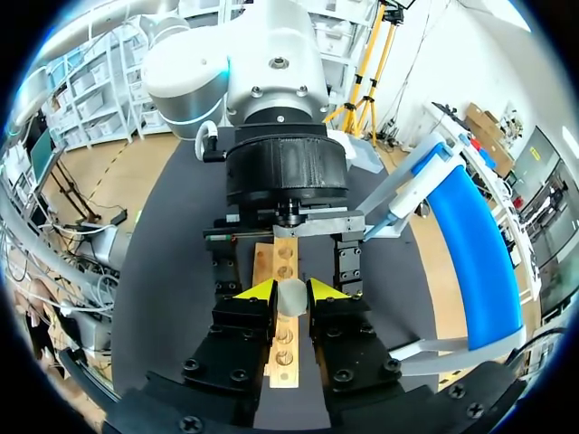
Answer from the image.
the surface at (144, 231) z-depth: 34 cm.
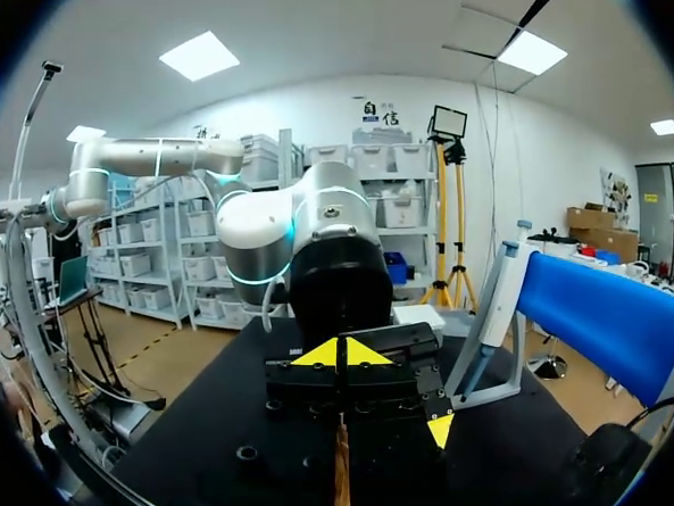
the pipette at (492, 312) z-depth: 22 cm.
